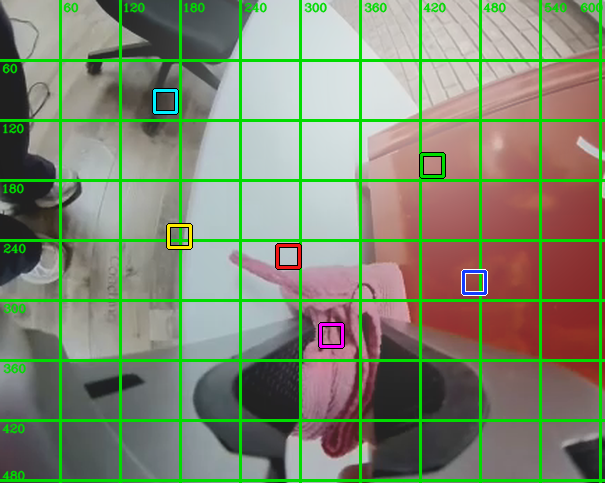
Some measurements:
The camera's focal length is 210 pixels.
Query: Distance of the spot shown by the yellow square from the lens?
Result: 74.9 centimeters.
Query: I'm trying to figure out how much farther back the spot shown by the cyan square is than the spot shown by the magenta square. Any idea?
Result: 64.8 centimeters.
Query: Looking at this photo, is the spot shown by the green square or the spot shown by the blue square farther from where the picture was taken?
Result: The spot shown by the green square.
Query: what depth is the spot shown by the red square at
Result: 11.7 centimeters.
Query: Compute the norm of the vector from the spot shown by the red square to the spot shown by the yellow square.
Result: 77.2 centimeters.
